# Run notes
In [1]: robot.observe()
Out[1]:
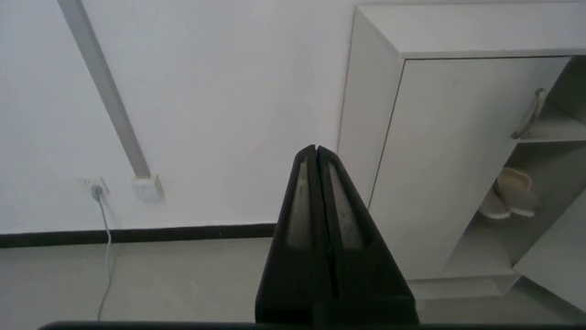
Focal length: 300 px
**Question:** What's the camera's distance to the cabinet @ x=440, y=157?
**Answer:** 53 cm

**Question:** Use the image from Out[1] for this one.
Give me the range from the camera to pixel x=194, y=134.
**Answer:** 82 cm

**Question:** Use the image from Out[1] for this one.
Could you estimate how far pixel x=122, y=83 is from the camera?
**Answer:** 71 cm

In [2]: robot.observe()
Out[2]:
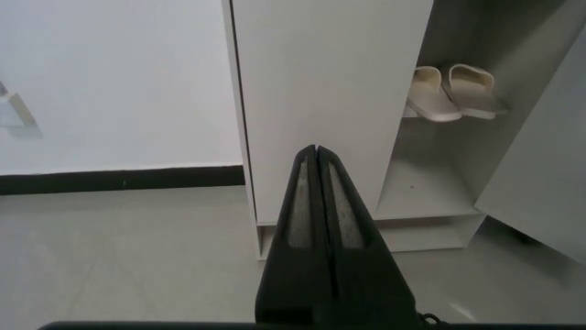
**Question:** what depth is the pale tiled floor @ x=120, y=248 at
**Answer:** 76 cm

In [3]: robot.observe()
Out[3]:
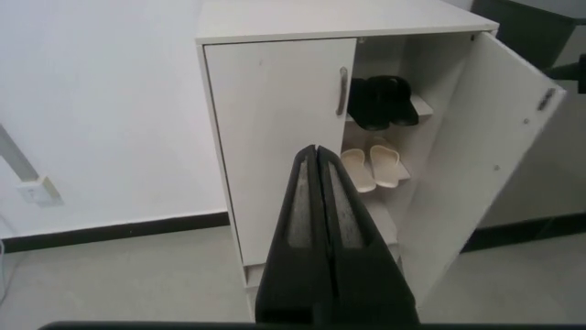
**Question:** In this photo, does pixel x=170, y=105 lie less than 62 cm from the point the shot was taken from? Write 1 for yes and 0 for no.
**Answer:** 0

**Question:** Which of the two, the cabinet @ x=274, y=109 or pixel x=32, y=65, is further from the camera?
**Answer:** pixel x=32, y=65

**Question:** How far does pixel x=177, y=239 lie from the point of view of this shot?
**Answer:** 111 cm

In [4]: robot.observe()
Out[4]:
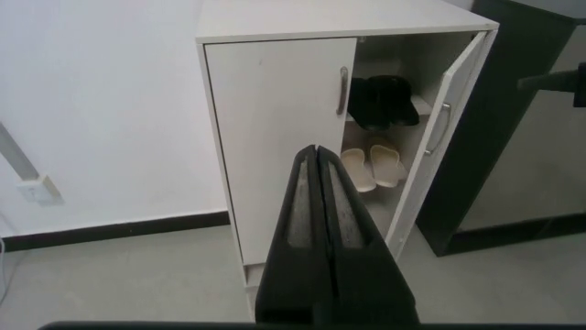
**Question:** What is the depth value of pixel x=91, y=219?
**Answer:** 104 cm

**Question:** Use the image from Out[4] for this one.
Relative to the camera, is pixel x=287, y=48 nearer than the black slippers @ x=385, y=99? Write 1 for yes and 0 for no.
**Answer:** 1

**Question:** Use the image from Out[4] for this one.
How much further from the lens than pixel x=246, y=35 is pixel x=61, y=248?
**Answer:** 62 cm

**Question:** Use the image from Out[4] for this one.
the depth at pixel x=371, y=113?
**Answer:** 67 cm

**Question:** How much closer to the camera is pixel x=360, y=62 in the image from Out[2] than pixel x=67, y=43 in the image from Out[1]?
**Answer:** 24 cm

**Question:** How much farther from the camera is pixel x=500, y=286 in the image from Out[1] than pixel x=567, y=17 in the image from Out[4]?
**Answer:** 38 cm

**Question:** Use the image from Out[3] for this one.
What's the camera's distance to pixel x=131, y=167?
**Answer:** 92 cm

